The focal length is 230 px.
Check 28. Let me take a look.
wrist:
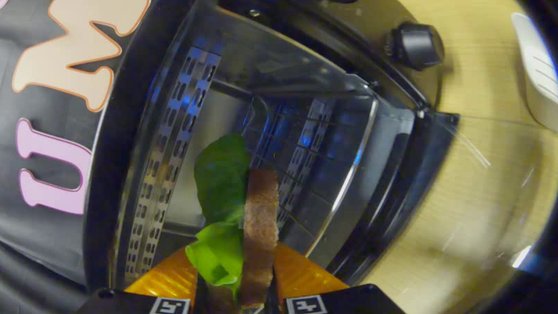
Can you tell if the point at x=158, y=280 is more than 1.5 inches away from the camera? Yes.
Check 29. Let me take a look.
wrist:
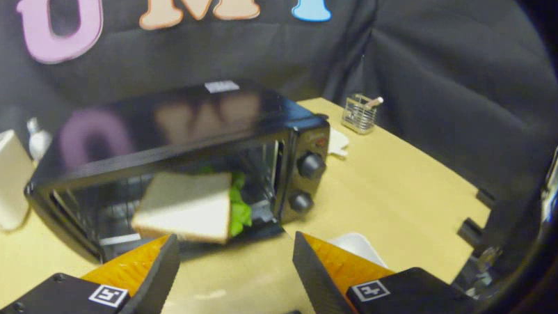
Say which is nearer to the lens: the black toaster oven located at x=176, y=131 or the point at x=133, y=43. The black toaster oven located at x=176, y=131.
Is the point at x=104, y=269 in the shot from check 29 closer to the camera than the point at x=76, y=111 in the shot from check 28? Yes.
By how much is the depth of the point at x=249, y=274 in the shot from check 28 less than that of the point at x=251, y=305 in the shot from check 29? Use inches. 5.2 inches.
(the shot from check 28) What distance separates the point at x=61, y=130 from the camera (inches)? Around 14.2 inches.
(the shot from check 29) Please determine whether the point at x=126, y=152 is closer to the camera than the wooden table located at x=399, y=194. Yes.
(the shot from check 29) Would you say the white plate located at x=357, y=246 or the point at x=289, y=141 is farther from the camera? The white plate located at x=357, y=246.
